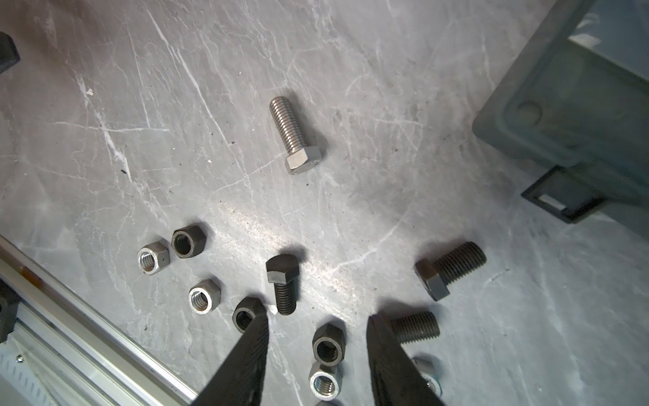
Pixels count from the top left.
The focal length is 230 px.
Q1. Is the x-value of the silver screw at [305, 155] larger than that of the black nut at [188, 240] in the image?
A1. yes

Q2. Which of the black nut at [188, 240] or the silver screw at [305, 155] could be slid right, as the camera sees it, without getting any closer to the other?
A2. the silver screw

